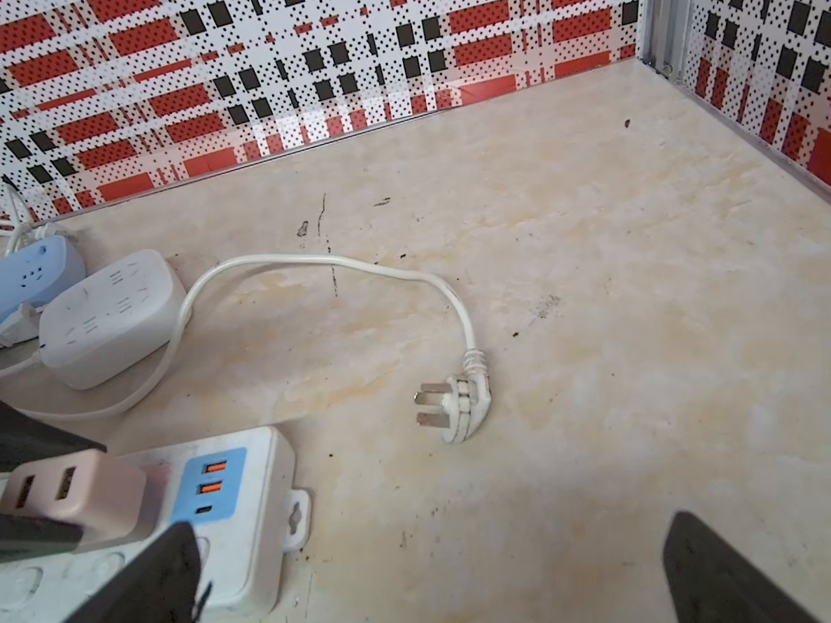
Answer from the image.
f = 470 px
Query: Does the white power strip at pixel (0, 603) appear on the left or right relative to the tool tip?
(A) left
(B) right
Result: A
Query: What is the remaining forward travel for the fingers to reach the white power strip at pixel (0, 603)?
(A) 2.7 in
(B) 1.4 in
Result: A
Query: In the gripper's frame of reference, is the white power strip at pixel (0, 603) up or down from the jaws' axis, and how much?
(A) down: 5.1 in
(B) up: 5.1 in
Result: A
